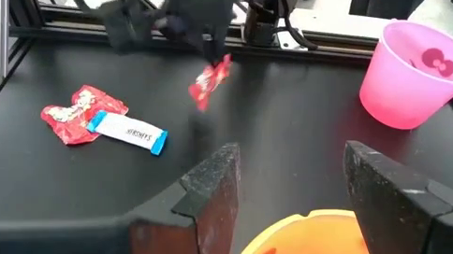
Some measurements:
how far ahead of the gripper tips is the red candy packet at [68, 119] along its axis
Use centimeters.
Approx. 23.7 centimeters.

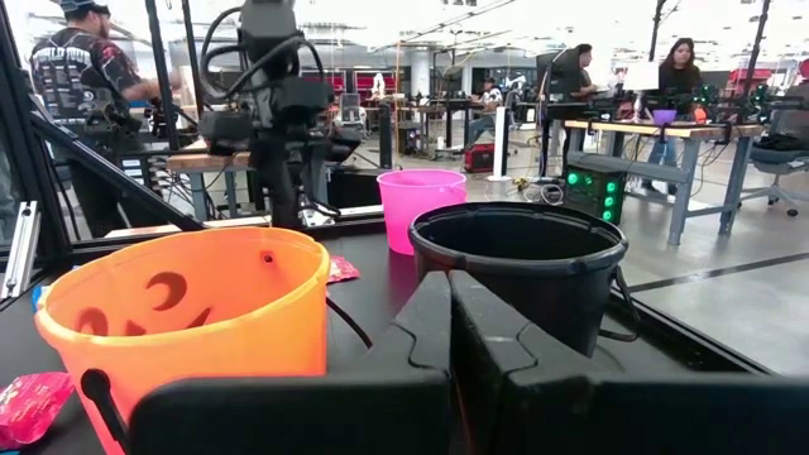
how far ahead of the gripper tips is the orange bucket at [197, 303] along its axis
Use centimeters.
Approx. 21.8 centimeters.

